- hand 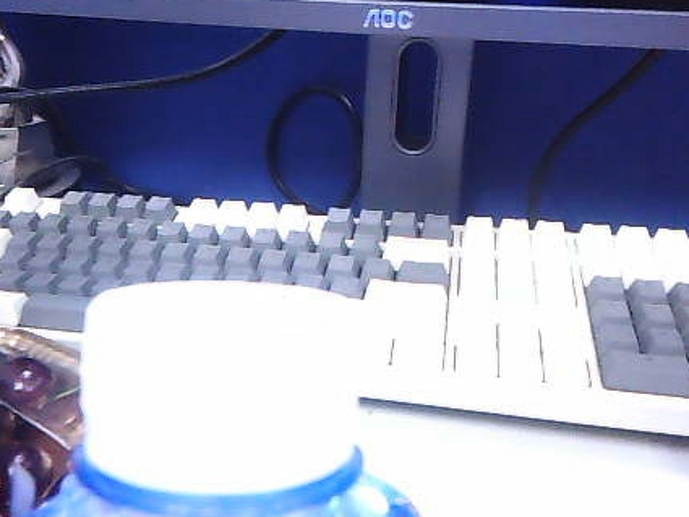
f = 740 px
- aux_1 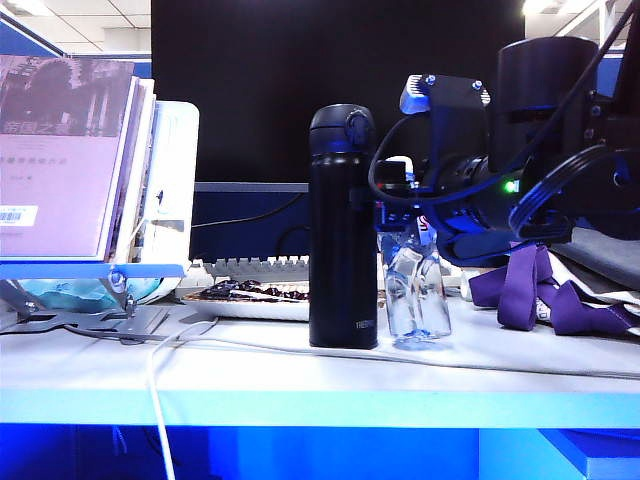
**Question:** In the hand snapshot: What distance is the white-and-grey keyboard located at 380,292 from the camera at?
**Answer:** Around 383 millimetres

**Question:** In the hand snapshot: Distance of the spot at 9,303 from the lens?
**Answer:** Around 371 millimetres

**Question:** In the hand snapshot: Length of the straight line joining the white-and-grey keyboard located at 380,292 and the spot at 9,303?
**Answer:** Around 192 millimetres

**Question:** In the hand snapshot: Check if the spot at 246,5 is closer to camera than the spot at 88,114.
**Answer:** Yes

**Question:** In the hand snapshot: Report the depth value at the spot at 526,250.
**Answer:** Around 415 millimetres

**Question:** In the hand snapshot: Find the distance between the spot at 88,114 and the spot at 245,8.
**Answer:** Around 251 millimetres

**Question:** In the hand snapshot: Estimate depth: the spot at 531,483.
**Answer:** Around 318 millimetres

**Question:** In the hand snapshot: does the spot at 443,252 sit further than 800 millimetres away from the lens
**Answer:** No

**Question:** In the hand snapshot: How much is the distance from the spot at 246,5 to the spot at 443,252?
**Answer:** Around 169 millimetres

